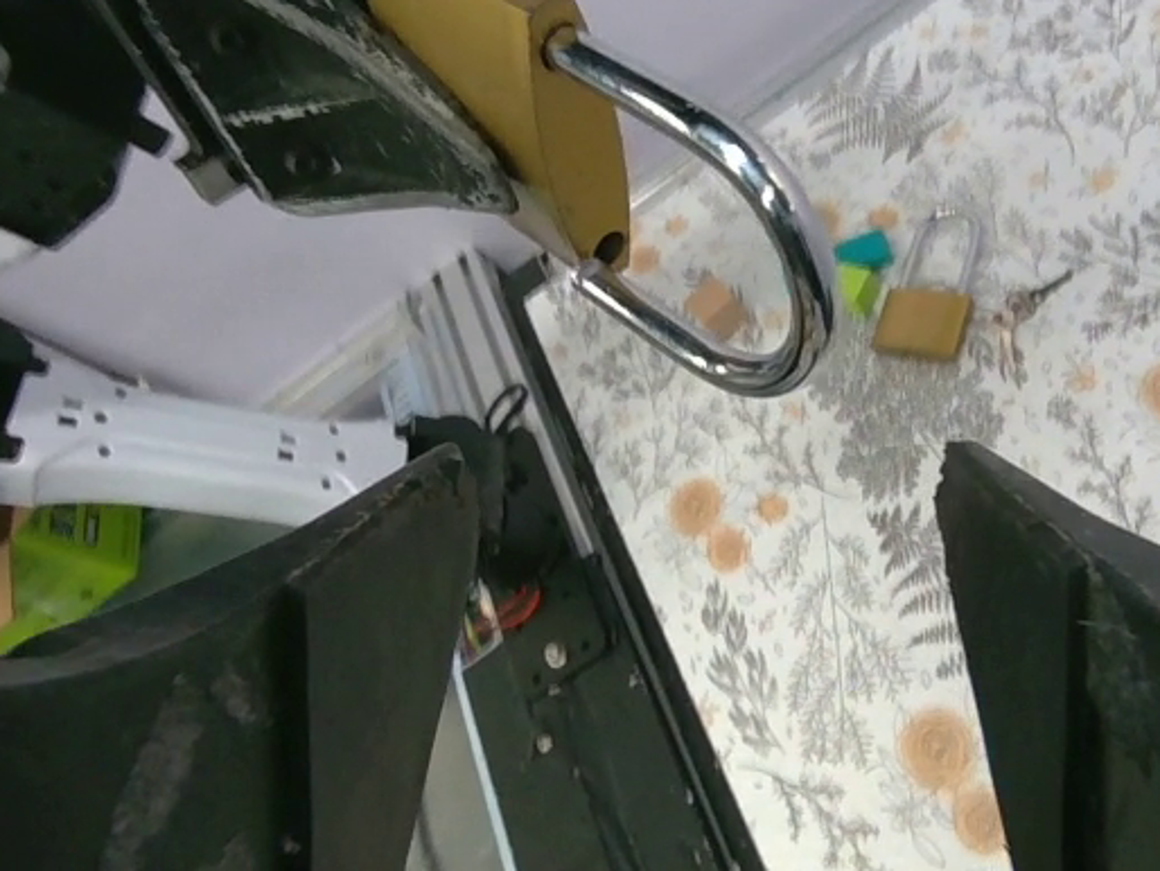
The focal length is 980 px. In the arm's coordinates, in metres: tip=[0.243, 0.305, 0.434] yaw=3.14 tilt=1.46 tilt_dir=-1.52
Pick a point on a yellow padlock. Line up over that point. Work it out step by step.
Yellow padlock: pixel (466, 3)
Going straight down, the gripper lands at: (1095, 808)
Gap right in the picture ≈ -0.022 m
Gap up in the picture ≈ 0.068 m
Picture right, in the arm's axes = (cos(yaw), sin(yaw)) = (cos(3.14), sin(3.14)) = (-1.000, 0.002)
Picture up, in the arm's axes = (-sin(yaw), cos(yaw)) = (-0.002, -1.000)
Move = gap right × picture right + gap up × picture up = -0.022 × (-1.000, 0.002) + 0.068 × (-0.002, -1.000) = (0.022, -0.068) m
New position = tip + move = (0.243, 0.305) + (0.022, -0.068) = (0.265, 0.237) m
Distance to move = √(0.022² + (-0.068)²) = 0.071 m
Already lined up (within 0.02 m)? 0.071 ≥ 0.02, so no
